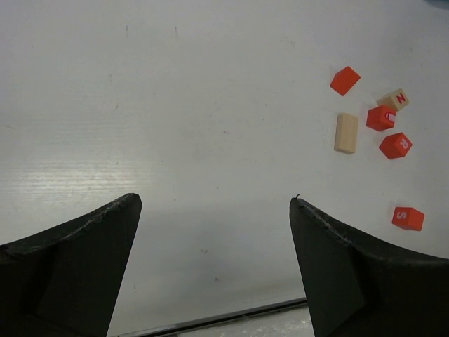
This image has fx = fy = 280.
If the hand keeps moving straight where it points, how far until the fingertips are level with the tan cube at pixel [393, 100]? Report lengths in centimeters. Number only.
29.0
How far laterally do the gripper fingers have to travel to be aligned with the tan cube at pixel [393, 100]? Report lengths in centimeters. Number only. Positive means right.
27.8
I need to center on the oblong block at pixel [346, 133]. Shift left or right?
right
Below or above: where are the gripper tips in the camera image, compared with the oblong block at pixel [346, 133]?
below
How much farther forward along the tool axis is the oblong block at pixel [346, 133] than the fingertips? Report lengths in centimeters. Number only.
23.6
